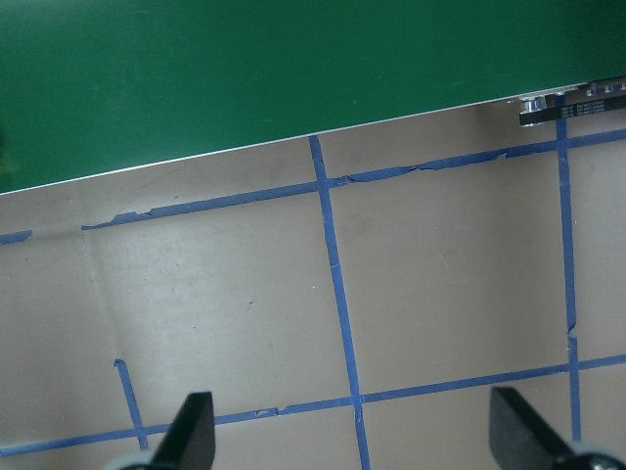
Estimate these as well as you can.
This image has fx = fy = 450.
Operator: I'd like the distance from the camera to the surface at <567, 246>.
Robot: approx. 465 millimetres
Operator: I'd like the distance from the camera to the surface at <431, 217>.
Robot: approx. 460 millimetres
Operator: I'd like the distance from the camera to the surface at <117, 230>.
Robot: approx. 463 millimetres
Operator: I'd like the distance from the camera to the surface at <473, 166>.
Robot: approx. 449 millimetres
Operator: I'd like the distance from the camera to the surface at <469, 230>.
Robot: approx. 462 millimetres
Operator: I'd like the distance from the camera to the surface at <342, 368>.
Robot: approx. 494 millimetres
